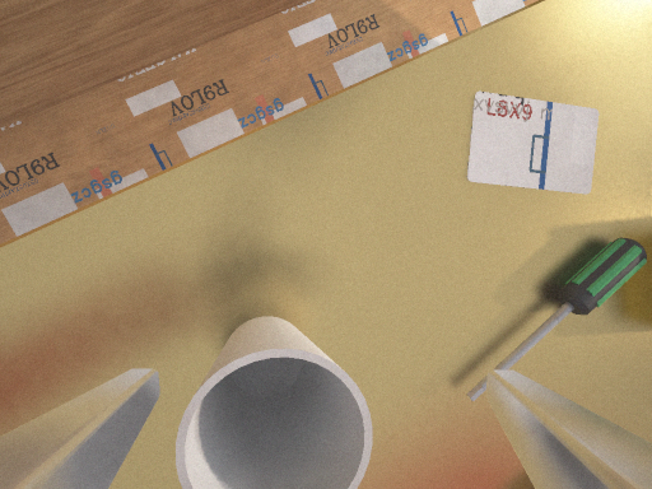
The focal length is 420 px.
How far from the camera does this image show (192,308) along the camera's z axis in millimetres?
228

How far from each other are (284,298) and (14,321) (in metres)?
0.14

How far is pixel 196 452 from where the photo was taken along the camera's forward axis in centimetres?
15.2

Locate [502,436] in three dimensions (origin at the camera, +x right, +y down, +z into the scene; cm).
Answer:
(11.2, 12.2, 26.7)

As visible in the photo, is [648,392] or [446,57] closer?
[446,57]

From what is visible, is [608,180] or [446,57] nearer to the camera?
[446,57]

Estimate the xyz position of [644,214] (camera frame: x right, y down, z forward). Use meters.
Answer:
(0.211, -0.020, 0.278)

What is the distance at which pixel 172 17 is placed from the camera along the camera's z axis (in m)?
0.73

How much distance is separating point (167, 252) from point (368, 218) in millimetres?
113

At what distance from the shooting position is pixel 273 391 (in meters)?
0.23

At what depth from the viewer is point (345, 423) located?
0.552 feet

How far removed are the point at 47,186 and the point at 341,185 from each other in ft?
2.77

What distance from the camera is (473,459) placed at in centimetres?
26.4

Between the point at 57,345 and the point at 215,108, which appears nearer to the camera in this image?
the point at 57,345

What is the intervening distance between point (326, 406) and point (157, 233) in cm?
12.4

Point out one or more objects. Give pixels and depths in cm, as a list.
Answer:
- screwdriver [582,294]: 25.0 cm
- card [531,143]: 25.9 cm
- cup [274,417]: 21.4 cm

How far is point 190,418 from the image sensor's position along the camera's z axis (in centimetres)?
13.8

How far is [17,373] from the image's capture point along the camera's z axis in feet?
0.70
